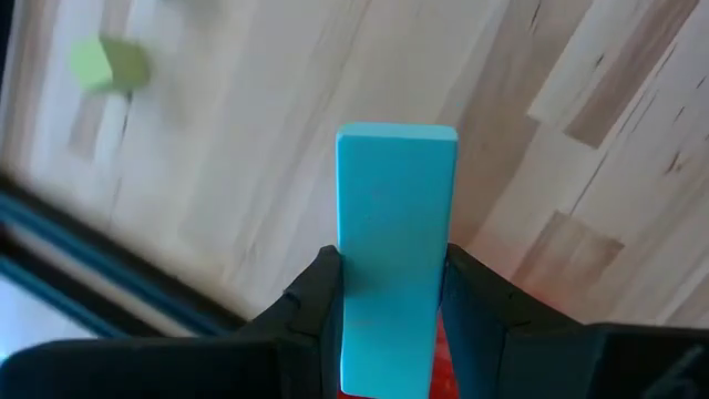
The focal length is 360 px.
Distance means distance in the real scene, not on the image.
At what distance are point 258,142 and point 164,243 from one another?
116 millimetres

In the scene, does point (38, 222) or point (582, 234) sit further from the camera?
point (38, 222)

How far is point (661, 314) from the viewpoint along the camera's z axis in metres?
0.212

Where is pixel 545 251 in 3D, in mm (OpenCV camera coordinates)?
(115, 30, 218)

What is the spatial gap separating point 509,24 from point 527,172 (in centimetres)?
8.4

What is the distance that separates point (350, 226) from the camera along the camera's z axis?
0.096 meters

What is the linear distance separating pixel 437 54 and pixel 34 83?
302 millimetres

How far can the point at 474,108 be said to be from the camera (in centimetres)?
21.0

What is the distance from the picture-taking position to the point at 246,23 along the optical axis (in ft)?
0.752

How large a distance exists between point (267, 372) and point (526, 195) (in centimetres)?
20.6

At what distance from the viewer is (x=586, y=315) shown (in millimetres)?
221

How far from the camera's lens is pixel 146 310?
0.292m

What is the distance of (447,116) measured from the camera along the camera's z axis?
0.215 meters

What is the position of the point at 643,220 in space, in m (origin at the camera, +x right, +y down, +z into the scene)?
(0.164, 0.010, 0.203)

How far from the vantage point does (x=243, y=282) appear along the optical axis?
10.67 inches

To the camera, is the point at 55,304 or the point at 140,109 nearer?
the point at 140,109

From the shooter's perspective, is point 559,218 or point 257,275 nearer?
point 559,218
